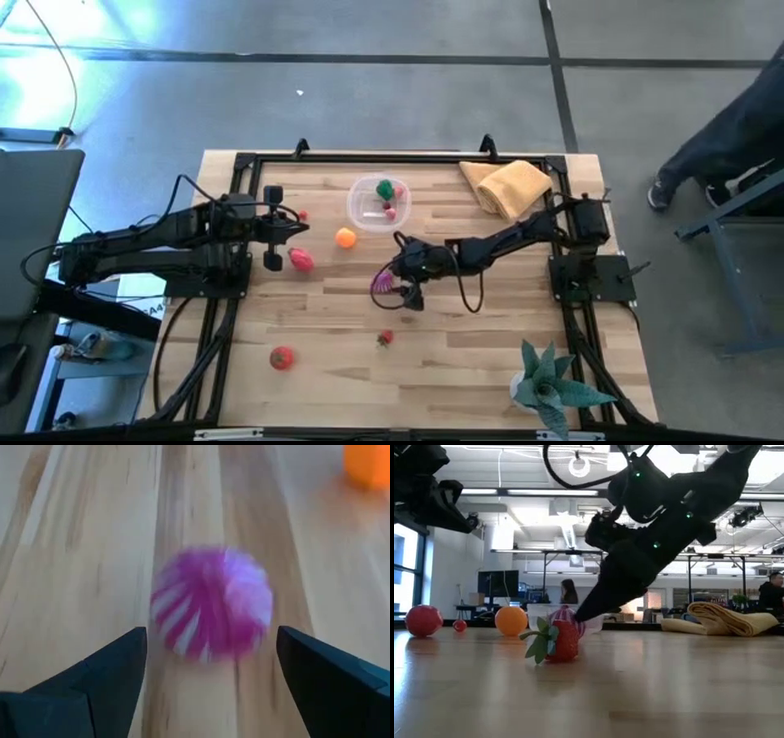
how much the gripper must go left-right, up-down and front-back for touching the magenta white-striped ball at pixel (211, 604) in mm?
2 left; 12 up; 9 forward
